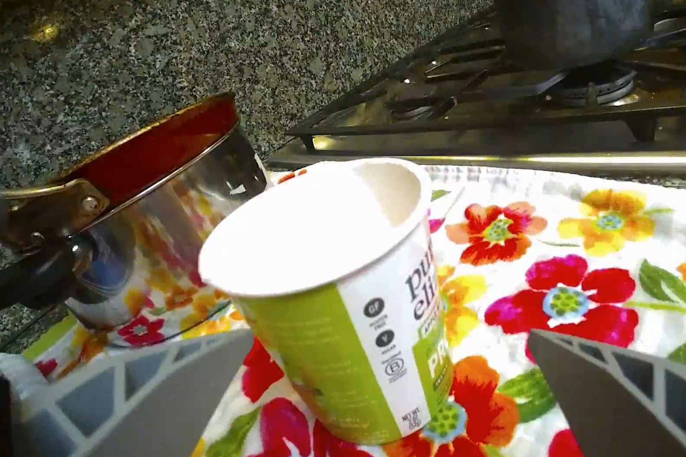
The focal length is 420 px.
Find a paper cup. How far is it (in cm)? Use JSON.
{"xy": [344, 350], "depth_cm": 13.2}
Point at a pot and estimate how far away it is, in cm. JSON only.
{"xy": [108, 239], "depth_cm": 23.9}
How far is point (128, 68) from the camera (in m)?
0.472
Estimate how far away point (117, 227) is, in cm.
23.9
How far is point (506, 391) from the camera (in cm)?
17.1
